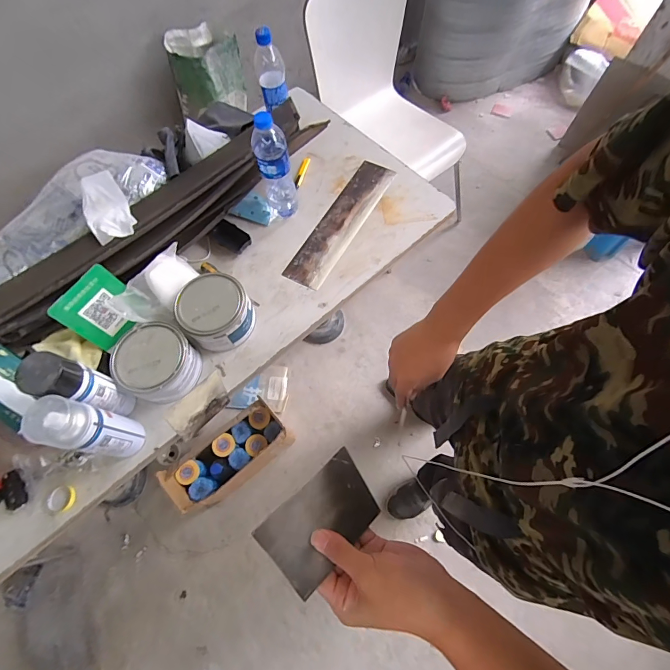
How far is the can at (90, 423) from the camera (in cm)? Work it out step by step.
Endpoints: (23, 416), (145, 442)
True span ≈ 19.2 cm
Span in pixels = √((145 − 23)² + (442 − 416)²) = 125 px
Focal length ≈ 370 px
Distance = focal length × true span ÷ span in pixels = 370 × 19.2 ÷ 125 = 56.8 cm
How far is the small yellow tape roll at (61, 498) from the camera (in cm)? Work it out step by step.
Endpoints: (46, 499), (76, 499)
True span ≈ 5.0 cm
Span in pixels = 76 − 46 = 30 px
Distance = focal length × true span ÷ span in pixels = 370 × 5.0 ÷ 30 = 61.7 cm
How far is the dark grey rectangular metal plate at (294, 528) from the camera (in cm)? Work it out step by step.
Endpoints: (276, 566), (365, 483)
True span ≈ 12.1 cm
Span in pixels = √((365 − 276)² + (566 − 483)²) = 122 px
Distance = focal length × true span ÷ span in pixels = 370 × 12.1 ÷ 122 = 36.7 cm
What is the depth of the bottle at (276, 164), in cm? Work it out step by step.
Endpoints: (258, 112), (290, 217)
True span ≈ 22.1 cm
Span in pixels = √((290 − 258)² + (217 − 112)²) = 110 px
Distance = focal length × true span ÷ span in pixels = 370 × 22.1 ÷ 110 = 74.3 cm
